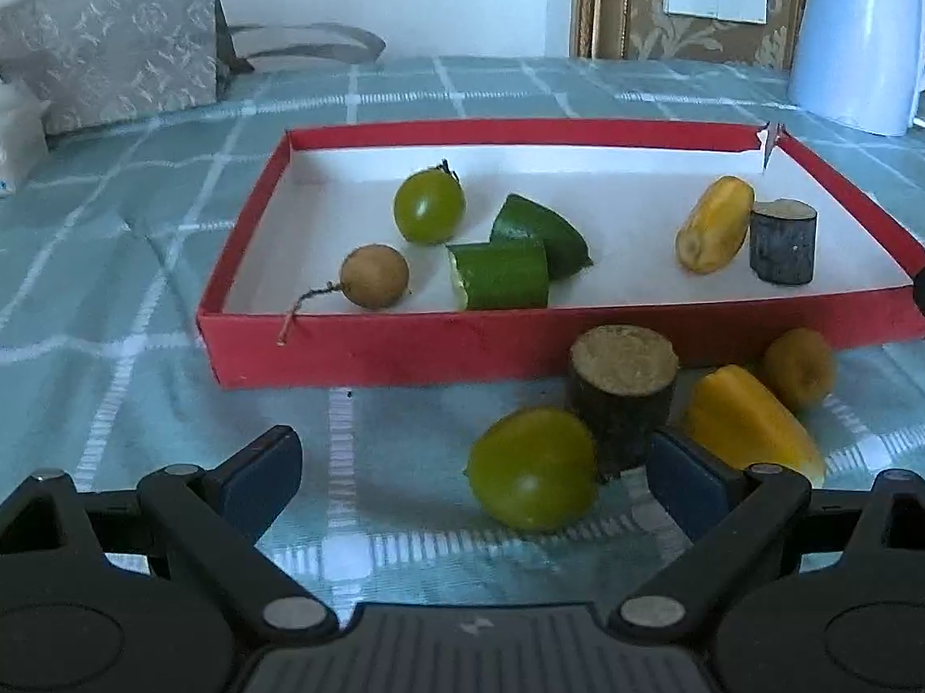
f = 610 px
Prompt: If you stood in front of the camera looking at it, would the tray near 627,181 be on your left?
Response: yes

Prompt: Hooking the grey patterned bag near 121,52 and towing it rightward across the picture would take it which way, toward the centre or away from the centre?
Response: toward the centre

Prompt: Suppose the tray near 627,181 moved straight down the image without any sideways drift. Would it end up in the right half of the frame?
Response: yes

